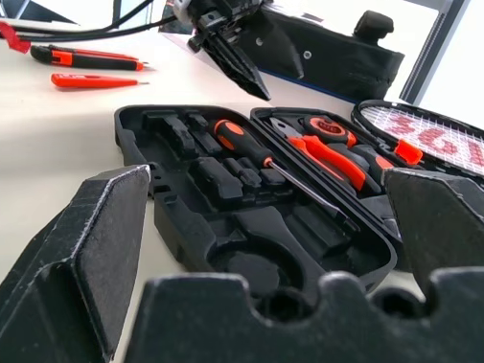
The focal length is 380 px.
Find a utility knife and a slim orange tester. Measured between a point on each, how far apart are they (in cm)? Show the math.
Utility knife: at (83, 57), depth ~ 46.8 cm
Slim orange tester: at (93, 81), depth ~ 42.9 cm
Offset in the image plane ~ 4.7 cm
Depth offset = 46.8 - 42.9 = 3.9 cm
Total distance = sqrt(offset in the image plane**2 + depth offset**2) = sqrt(4.7**2 + 3.9**2) = 6.1 cm
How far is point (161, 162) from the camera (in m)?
0.302
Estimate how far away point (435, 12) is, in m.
0.742
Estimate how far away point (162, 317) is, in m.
0.047
